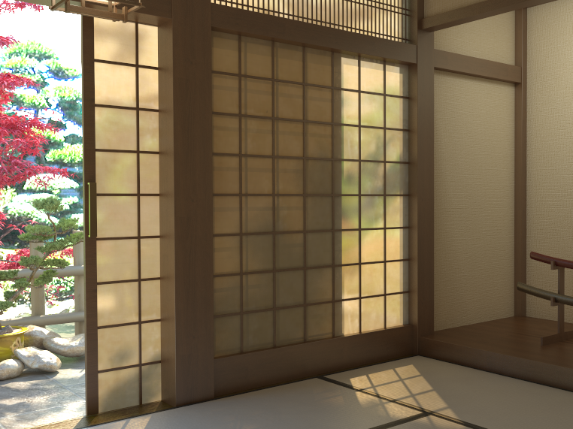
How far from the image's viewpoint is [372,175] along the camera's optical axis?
490 cm

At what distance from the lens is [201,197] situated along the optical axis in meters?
3.95

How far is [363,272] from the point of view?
486cm

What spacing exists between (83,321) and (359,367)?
2.95 metres

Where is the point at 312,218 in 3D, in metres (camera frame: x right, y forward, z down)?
(0.18, 4.57, 0.03)

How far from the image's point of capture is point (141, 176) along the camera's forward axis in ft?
12.9

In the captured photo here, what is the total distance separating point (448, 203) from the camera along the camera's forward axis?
5.39 meters

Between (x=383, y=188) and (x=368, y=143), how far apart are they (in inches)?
14.4

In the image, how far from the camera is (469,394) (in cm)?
402

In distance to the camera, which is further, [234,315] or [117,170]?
[234,315]

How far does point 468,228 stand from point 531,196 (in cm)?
78

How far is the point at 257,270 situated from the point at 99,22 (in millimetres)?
1755

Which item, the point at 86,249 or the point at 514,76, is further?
the point at 514,76

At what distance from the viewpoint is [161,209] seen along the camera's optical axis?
397 cm

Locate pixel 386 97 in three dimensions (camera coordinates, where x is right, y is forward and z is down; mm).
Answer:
(753, 4976, -879)

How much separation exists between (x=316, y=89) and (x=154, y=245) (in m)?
1.55

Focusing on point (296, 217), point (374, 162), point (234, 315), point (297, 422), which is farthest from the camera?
point (374, 162)

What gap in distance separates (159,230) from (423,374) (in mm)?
2013

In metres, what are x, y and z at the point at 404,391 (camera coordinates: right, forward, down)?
(0.73, 4.08, 1.09)

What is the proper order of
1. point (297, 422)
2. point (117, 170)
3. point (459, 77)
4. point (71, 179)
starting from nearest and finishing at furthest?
point (297, 422)
point (117, 170)
point (459, 77)
point (71, 179)

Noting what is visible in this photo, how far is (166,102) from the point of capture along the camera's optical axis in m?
3.90

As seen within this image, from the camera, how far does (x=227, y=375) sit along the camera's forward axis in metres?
4.12

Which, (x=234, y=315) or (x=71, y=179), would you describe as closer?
(x=234, y=315)
